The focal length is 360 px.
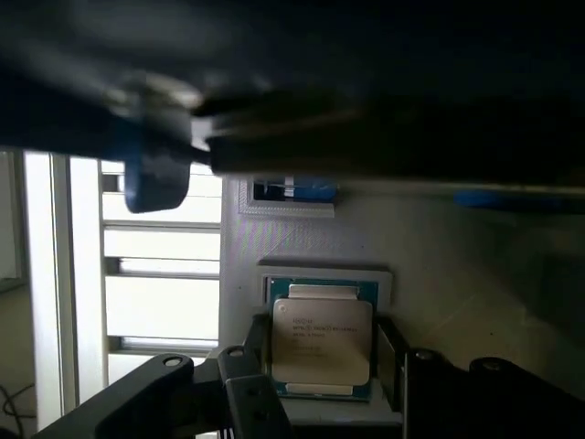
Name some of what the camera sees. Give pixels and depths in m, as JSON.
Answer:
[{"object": "cpu", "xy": [322, 340], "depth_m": 0.151}]

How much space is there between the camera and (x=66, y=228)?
0.175 meters

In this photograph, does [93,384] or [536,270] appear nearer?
[536,270]

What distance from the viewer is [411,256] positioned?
0.160m

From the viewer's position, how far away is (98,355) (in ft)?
0.583

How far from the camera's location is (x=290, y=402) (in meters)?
0.161

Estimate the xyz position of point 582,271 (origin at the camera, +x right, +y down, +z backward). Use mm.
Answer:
(128, 21, -157)

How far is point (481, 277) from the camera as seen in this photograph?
6.30 inches

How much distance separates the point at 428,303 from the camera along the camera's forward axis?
162mm

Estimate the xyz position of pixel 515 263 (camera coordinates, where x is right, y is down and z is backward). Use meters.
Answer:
(0.099, 0.018, -0.159)

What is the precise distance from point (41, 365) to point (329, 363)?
5.61 inches

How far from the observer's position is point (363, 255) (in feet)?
0.527

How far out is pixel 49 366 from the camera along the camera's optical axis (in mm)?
177

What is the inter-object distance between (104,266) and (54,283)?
0.026 metres

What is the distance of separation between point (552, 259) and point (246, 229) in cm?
13.6

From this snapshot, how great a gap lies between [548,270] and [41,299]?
0.237m
